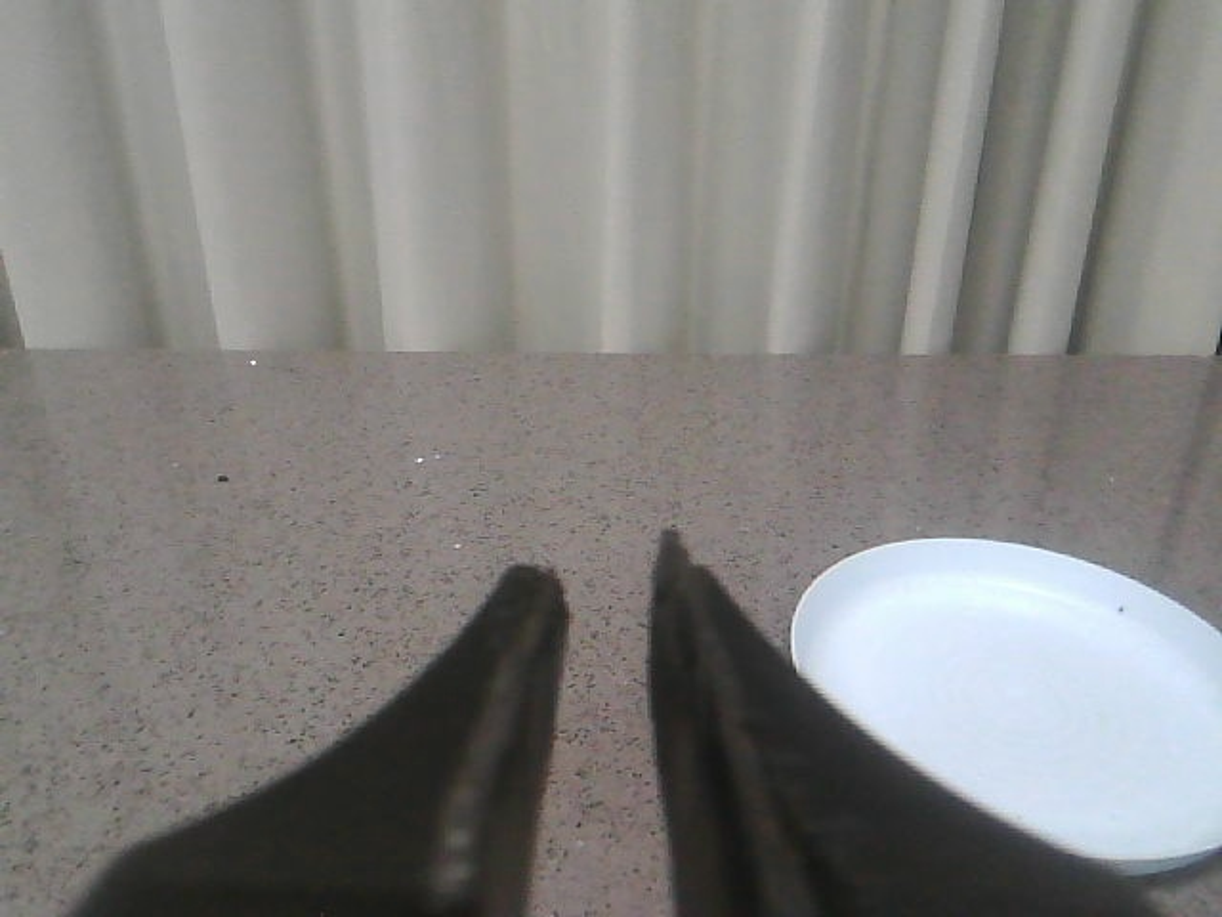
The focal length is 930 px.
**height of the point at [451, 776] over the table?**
22.0 cm

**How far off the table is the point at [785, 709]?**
21.5 cm

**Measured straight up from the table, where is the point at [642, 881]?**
0.0 cm

